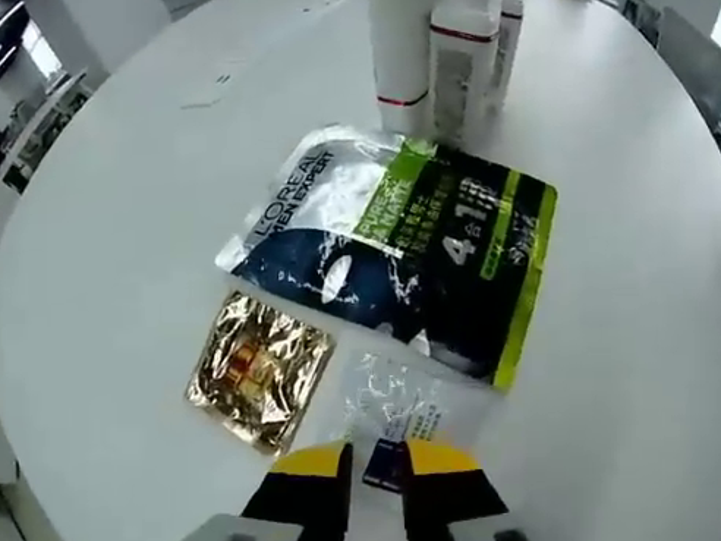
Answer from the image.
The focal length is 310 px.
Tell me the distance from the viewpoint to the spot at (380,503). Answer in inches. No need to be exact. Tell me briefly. About 4 inches.
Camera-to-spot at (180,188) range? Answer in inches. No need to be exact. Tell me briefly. Approximately 7 inches.
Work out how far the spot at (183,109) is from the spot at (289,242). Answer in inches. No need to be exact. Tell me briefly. Best guess: 9 inches.
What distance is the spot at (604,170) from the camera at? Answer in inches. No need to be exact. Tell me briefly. Approximately 6 inches.
